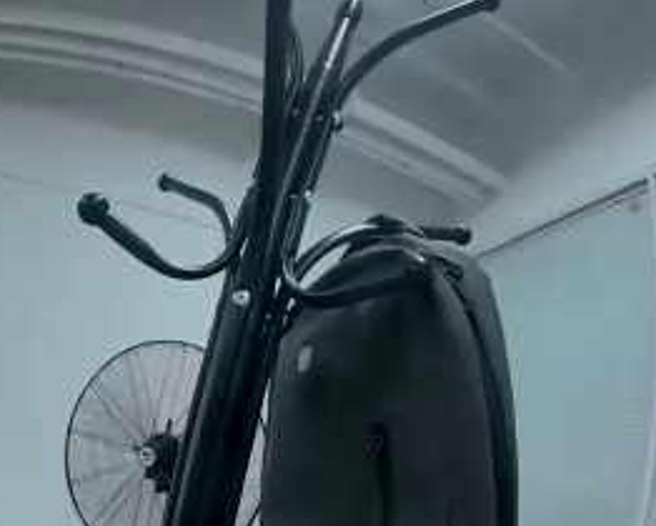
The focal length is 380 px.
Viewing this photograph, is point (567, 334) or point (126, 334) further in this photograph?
point (126, 334)

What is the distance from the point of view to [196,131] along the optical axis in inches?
85.46

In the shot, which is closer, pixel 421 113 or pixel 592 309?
pixel 592 309

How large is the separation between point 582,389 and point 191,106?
2.402 m

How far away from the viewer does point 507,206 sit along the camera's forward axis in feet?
6.443

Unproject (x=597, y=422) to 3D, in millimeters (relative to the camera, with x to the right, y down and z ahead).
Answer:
(918, 471, 1032)

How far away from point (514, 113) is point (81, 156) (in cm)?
237.9

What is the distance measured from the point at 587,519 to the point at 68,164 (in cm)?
279.1

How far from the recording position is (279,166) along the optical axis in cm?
26.7

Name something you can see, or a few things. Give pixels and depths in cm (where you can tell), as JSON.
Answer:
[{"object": "backpack", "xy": [384, 414]}, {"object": "rack", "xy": [266, 209], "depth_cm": 27.1}, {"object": "floor fan", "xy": [141, 467]}]

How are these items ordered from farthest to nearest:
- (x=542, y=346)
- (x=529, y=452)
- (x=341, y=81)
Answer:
(x=542, y=346), (x=529, y=452), (x=341, y=81)

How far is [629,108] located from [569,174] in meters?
0.383

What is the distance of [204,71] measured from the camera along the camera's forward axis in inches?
69.75

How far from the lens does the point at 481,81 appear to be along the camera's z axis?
7.314ft

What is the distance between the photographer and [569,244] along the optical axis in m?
1.484

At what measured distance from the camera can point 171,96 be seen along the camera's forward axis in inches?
86.68

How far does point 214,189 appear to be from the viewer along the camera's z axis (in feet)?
6.856

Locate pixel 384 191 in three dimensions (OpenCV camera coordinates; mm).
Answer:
(344, -448, 2428)
